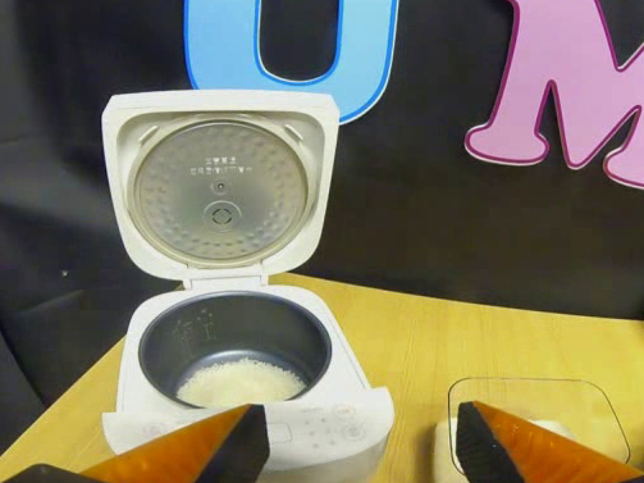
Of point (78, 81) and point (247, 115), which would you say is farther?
point (78, 81)

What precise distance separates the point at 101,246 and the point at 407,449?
0.698 m

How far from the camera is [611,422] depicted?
326 millimetres

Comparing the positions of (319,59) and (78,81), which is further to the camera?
(78,81)

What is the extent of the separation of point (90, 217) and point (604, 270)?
0.964 meters

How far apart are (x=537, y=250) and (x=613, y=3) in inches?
17.43

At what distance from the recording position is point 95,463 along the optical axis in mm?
357

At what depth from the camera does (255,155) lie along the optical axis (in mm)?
415

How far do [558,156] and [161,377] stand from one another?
0.584 meters

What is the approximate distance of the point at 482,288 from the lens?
0.689 meters

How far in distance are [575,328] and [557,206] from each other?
0.304 meters

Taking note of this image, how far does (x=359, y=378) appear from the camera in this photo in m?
0.373

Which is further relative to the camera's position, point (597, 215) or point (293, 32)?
point (597, 215)

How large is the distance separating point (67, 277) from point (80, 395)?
14.94 inches

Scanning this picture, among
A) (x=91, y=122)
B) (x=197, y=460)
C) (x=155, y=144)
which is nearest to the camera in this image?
(x=197, y=460)

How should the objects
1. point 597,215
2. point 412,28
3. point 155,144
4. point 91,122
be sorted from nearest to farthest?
point 155,144 → point 412,28 → point 597,215 → point 91,122

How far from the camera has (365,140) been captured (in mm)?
538

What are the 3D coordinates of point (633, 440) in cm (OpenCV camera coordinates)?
(42.7, 33.0, 39.0)

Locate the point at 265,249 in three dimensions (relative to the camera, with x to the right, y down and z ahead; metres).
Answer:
(-0.069, 0.011, 0.494)

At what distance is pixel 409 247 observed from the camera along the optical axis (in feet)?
2.146

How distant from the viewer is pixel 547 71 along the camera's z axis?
405 mm

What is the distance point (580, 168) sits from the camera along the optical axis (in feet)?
1.572

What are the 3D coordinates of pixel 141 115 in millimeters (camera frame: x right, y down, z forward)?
(-175, -133, 350)
